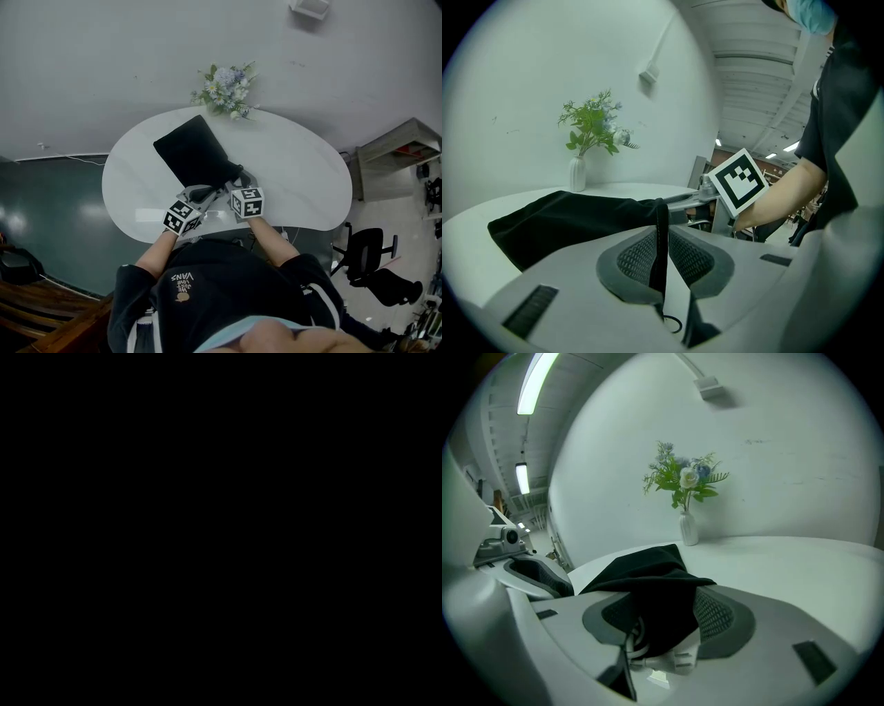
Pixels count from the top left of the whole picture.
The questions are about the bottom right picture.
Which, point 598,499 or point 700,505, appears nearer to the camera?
point 700,505

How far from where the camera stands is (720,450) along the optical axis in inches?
10.89

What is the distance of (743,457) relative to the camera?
0.249 m

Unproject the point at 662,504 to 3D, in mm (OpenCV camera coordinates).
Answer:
(-10, -114, 442)

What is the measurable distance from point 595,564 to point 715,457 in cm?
66.0

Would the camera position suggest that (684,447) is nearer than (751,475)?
No

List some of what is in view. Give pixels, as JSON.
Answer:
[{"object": "coiled cord", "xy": [635, 634]}, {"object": "white plug", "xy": [666, 656]}]

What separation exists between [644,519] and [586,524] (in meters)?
0.731

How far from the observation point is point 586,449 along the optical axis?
0.582 meters

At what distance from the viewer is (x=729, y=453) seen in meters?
0.266

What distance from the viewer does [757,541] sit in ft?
0.875

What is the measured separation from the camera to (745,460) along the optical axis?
252 mm

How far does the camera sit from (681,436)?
31.2 cm

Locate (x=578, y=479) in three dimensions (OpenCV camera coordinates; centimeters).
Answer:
(-79.7, -47.9, 73.9)

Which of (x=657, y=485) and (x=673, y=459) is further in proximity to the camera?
(x=657, y=485)

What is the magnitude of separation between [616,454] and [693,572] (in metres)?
0.666

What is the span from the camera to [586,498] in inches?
28.98

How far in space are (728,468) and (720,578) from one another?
1.097 ft
